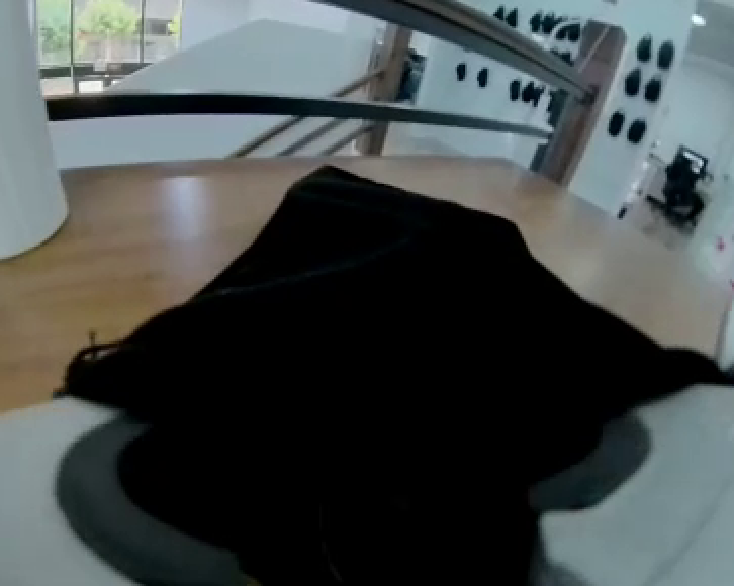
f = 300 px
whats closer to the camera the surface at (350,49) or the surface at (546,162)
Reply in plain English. I'd say the surface at (546,162).
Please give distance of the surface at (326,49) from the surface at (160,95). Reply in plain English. Straight line: 2.077 m.
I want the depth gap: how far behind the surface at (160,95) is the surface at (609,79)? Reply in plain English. By about 0.589 m.
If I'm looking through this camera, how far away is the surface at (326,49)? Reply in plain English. The camera is 1.730 m from the surface at (326,49).
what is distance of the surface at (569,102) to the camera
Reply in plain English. Roughly 0.878 m.
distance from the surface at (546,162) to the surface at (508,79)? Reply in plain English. Approximately 2.935 m.
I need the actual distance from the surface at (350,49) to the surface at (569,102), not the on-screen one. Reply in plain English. I get 1.812 m.
